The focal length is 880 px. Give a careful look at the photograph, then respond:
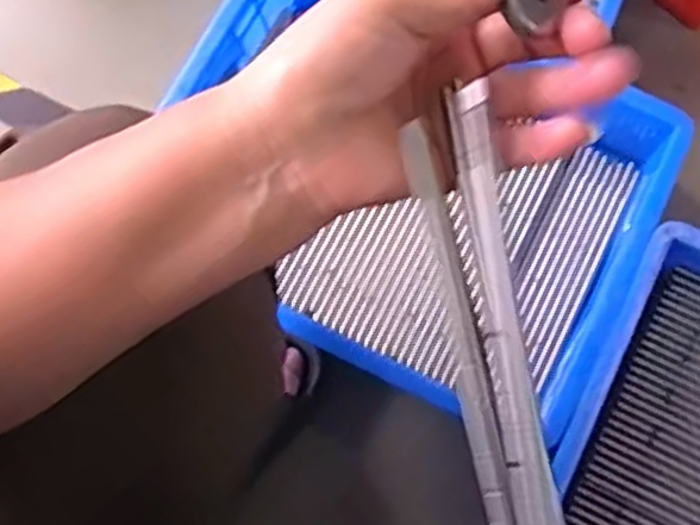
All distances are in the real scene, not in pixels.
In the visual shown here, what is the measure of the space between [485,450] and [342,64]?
0.147 m

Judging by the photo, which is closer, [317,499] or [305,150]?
[305,150]

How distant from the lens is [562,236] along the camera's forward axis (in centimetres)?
75.1

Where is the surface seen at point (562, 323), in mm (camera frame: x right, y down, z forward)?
(178, 50, 721)

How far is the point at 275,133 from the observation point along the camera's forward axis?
0.301 metres

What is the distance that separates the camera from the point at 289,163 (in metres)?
0.305

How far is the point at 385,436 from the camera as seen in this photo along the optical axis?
73.3 cm

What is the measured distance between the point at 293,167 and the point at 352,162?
0.81 inches

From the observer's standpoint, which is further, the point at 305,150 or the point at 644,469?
the point at 644,469

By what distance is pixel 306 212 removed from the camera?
0.314 m

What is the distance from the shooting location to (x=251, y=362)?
455 mm

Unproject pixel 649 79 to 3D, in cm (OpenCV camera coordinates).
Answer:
(29.5, -18.0, 83.2)

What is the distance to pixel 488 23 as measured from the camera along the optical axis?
1.088ft

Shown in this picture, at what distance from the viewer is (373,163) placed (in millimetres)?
308

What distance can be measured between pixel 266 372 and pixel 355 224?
0.320m

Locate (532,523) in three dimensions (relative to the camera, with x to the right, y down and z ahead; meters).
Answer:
(0.067, 0.094, 0.319)

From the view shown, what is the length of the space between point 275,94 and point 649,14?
660mm

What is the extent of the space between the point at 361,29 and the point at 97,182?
0.108 metres

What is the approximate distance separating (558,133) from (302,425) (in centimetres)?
51.7

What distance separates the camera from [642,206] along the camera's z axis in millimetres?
698
